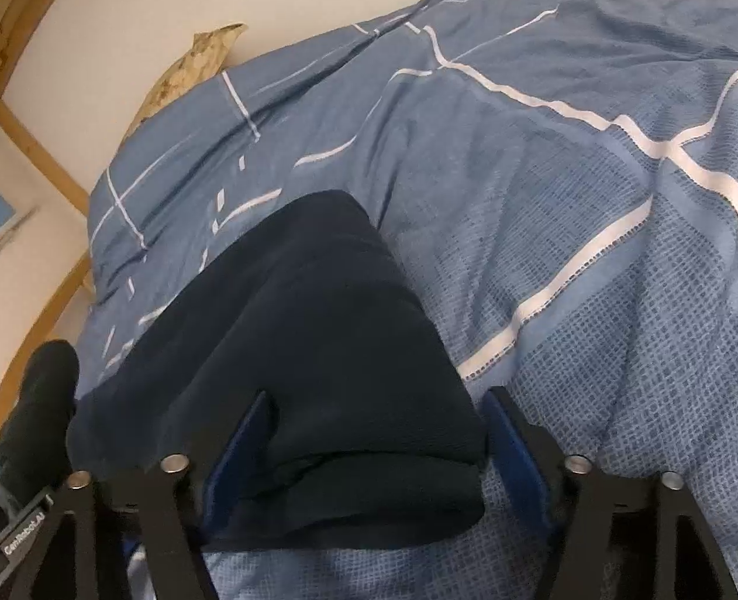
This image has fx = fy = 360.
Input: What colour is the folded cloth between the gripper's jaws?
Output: The folded cloth is a very dark navy blue, close to black.
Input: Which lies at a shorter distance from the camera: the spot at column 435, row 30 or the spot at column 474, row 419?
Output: spot at column 474, row 419
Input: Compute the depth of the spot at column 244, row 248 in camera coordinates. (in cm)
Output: 18.0
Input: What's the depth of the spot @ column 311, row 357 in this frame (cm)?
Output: 11.2
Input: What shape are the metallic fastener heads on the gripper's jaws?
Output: The metallic fastener heads are round.
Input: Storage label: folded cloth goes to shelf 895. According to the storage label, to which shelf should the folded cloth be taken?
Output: Shelf 895
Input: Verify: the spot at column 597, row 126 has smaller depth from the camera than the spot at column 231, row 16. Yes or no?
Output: Yes.
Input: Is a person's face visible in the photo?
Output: No, no person's face is visible in the photo.
